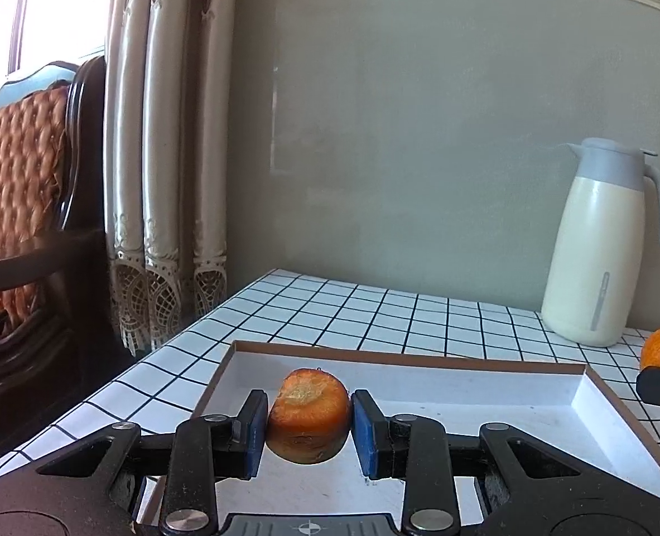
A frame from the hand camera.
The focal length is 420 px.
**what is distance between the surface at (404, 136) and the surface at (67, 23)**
102.2 centimetres

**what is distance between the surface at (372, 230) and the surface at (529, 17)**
44.1 centimetres

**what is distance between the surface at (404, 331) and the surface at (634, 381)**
30.3 centimetres

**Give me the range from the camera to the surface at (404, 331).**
49.9 centimetres

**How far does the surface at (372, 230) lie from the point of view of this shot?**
66.1 centimetres

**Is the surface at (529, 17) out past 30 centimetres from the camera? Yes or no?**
yes

